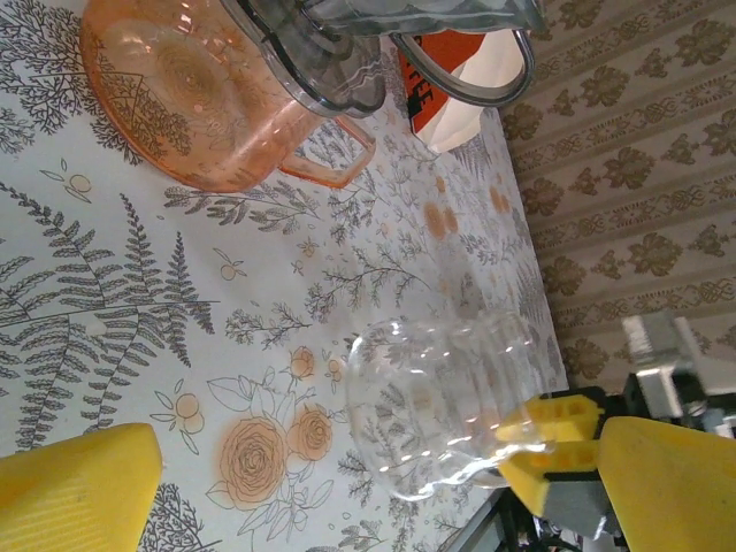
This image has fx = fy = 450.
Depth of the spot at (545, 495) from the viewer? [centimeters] Around 24.0 centimetres.
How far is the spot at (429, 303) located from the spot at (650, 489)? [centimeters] Roughly 31.0 centimetres.
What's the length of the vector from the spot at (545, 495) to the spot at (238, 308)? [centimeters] ~19.1 centimetres
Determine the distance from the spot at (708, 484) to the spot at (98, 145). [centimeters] I get 22.0 centimetres.
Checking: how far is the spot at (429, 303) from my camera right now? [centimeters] The depth is 38.7 centimetres.
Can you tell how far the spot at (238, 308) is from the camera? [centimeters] Somewhere near 22.3 centimetres.
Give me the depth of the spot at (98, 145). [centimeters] Depth: 18.5 centimetres.
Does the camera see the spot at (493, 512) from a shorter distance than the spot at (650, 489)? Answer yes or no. No.
